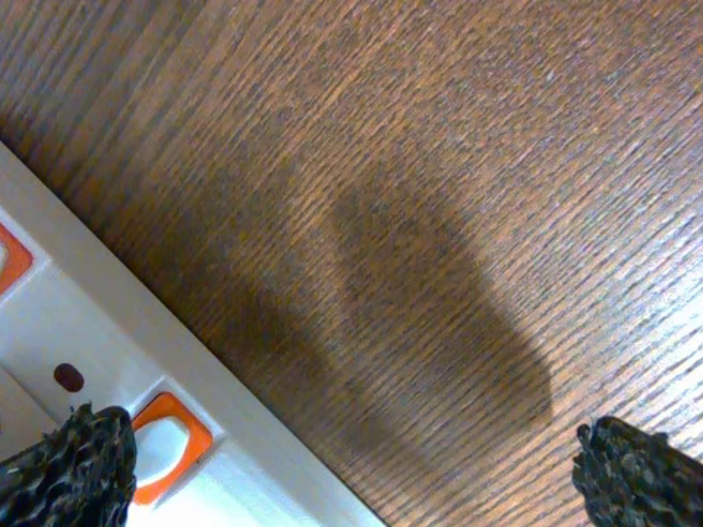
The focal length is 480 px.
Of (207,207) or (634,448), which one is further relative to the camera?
(207,207)

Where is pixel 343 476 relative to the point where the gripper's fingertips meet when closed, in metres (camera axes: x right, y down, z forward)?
(-0.005, 0.020, 0.027)

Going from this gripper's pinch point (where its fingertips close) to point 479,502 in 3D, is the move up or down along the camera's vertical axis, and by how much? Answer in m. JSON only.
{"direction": "down", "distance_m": 0.025}

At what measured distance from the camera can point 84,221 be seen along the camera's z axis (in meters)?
0.122

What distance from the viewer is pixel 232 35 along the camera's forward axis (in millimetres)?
105

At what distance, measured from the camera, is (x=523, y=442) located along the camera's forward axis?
0.362 feet

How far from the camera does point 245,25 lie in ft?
0.343

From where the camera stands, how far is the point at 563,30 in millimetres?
91

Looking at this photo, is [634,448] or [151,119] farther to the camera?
[151,119]

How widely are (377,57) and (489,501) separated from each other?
0.351 feet

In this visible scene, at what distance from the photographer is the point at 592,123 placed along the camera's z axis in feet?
0.308

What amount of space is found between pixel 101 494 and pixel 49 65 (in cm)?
9.8

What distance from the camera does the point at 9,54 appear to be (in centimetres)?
11.7

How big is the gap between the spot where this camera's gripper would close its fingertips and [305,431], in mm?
31

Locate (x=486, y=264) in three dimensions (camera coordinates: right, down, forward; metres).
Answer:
(0.030, 0.000, 0.104)

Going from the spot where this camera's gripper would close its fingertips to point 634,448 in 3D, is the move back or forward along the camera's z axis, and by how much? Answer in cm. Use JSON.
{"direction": "back", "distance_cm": 1.7}

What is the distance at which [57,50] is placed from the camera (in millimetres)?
114

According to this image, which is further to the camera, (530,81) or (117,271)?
(117,271)

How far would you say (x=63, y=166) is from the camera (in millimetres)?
120

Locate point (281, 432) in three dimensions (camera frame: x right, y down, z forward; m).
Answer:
(-0.017, 0.042, 0.118)

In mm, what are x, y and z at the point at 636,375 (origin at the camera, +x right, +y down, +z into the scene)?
(62, 25, 102)

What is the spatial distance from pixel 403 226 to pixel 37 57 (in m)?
0.097

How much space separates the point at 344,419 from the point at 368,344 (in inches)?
0.82

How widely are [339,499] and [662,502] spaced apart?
0.228 ft
